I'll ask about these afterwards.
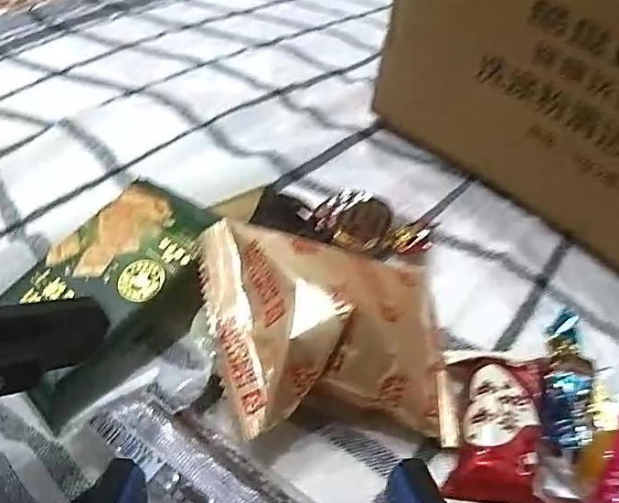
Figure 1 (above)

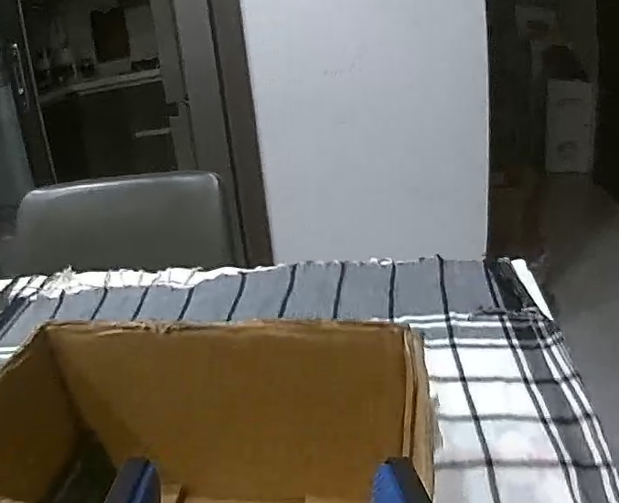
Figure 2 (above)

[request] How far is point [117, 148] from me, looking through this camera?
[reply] 347.4 centimetres
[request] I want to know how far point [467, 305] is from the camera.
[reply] 59.8 centimetres
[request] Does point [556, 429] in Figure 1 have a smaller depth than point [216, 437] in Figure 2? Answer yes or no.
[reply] yes
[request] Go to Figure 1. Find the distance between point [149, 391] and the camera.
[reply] 15.6 centimetres
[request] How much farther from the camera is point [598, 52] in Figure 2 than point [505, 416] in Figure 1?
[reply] 281.6 centimetres
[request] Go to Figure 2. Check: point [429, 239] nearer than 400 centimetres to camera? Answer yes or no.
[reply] yes
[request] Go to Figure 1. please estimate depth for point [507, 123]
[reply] 23.5 centimetres
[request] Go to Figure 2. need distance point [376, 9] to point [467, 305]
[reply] 92.5 centimetres
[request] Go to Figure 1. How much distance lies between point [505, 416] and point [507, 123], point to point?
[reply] 13.9 centimetres
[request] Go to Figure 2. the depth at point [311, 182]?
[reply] 147.0 centimetres
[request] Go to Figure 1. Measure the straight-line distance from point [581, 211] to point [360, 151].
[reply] 10.7 centimetres
